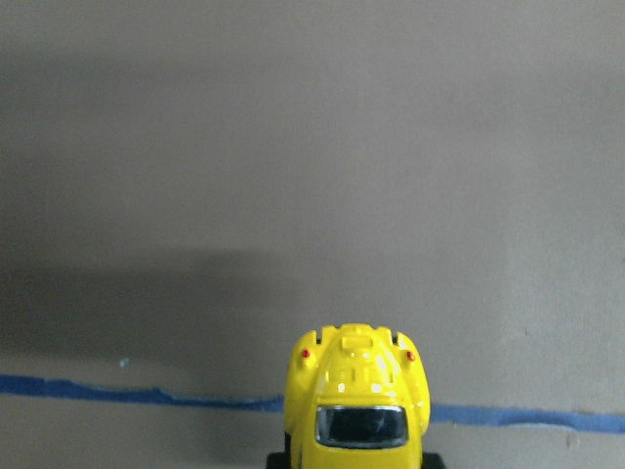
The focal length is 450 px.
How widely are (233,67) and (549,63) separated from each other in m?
0.167

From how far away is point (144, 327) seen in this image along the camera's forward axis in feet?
0.788

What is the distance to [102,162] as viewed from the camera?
240 mm

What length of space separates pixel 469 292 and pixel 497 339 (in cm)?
2.9

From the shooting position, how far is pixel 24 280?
0.241m

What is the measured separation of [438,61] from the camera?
0.239 m

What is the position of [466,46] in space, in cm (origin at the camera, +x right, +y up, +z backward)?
(8.1, 9.9, -23.9)

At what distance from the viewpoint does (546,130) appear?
0.783 ft

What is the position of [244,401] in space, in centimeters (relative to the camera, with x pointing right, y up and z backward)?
(-3.7, -8.9, -24.0)

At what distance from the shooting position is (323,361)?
139 mm

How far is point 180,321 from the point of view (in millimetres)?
240

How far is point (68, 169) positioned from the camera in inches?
9.47

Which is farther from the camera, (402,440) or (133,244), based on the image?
(133,244)

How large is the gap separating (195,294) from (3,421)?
12.5 cm

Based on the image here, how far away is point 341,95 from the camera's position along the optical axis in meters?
0.240

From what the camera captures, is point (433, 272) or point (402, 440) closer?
point (402, 440)

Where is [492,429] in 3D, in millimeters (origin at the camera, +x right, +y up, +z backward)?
(95, -104, -238)

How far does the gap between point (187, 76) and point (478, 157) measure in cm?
16.0

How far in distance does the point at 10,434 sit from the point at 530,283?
289 mm

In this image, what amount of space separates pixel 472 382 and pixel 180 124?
0.206 metres

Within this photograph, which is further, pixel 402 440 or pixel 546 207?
pixel 546 207
